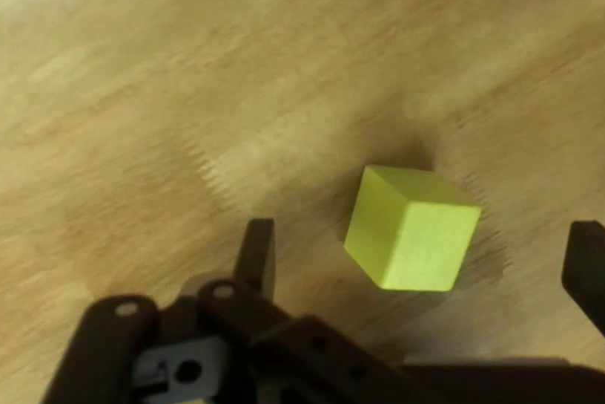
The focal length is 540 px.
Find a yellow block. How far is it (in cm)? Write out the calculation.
Position in the image: (424, 246)
Endpoints: (351, 215), (469, 247)
Size in pixels = √((469 − 351)² + (247 − 215)²) = 122 px
Real size ≈ 4.2 cm
Depth = focal length × real size / size in pixels = 540 × 4.2 / 122 = 18.6 cm
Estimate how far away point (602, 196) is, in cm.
23.0
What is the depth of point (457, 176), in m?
0.21
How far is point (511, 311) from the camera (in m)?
0.25
